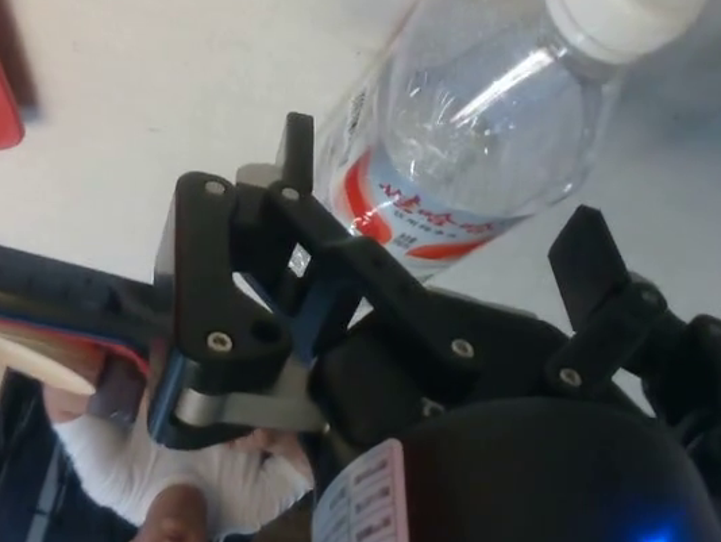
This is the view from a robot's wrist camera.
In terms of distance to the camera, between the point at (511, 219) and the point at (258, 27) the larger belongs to the point at (258, 27).
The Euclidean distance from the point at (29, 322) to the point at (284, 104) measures 942 mm.
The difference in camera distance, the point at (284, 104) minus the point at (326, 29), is 54 mm.
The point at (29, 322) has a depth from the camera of 1150 mm.
